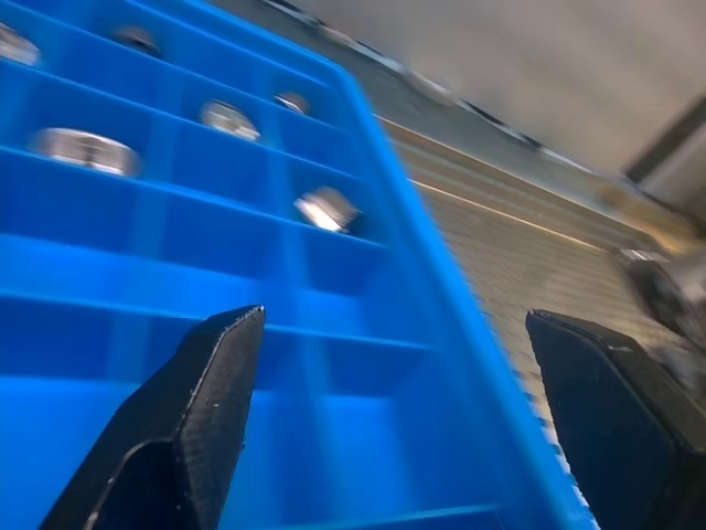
Q: Is point column 515, row 510 more distant from the camera than 8.1cm?
A: Yes.
Q: Compare the depth of point column 588, row 393 and point column 548, row 511. Which is farther?
A: Point column 548, row 511.
Q: Report the depth value at point column 109, row 187.
A: 14.1cm.
Q: How far back from the lens is point column 667, row 162?
A: 88.0cm.
